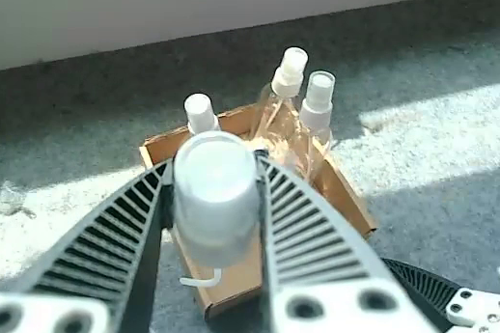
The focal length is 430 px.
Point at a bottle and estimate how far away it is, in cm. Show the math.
Pixel: (313, 138)
Edges: (300, 124), (330, 130)
Size in pixels = √((330 − 300)² + (130 − 124)²) = 31 px
Physical size ≈ 2.5 cm
Depth = focal length × physical size ÷ size in pixels = 430 × 2.5 ÷ 31 = 34.7 cm
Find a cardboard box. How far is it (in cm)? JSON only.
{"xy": [239, 285], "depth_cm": 35.8}
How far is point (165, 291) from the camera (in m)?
0.355
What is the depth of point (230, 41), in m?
0.523
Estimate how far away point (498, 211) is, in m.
0.401
